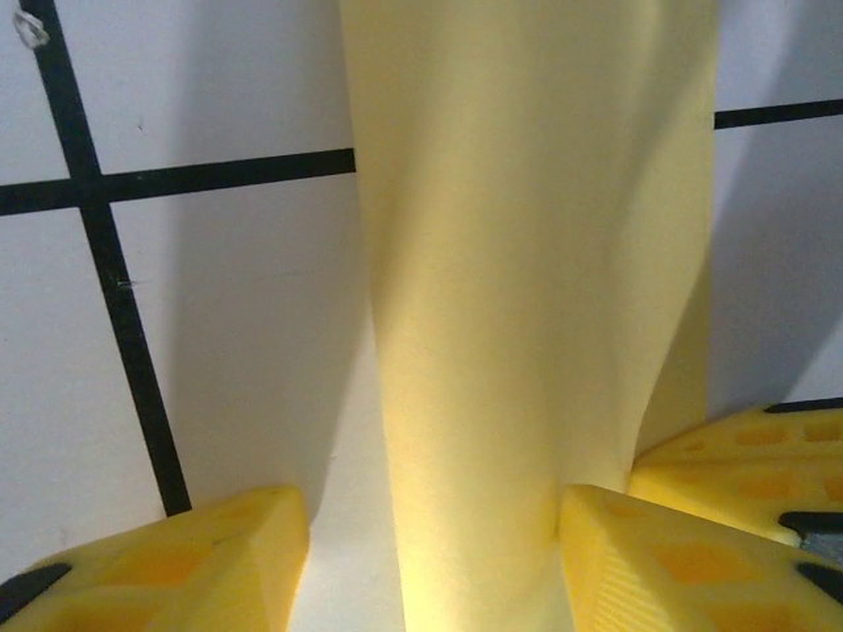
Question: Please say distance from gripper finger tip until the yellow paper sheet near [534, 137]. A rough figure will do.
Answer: 7cm from the fingertips.

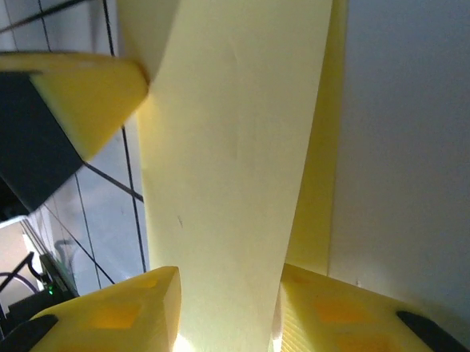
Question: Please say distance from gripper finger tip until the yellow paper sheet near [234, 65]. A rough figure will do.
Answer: 6cm from the fingertips.

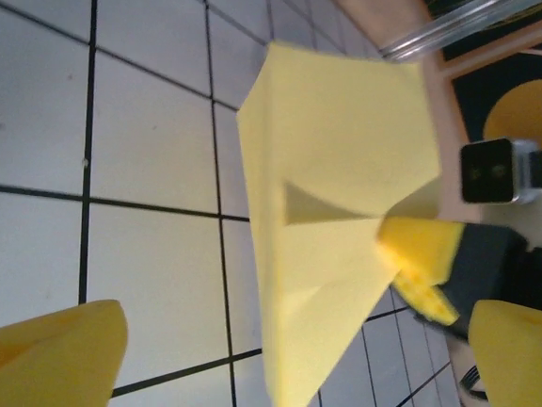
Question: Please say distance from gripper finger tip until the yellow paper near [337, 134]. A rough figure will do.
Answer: 12cm from the fingertips.

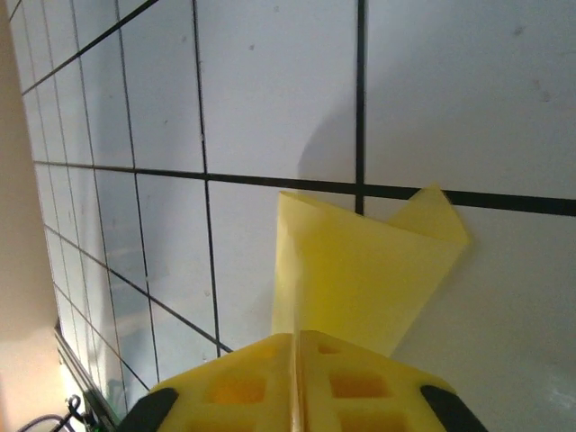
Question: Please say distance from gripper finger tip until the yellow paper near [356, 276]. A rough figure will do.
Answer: 4cm from the fingertips.

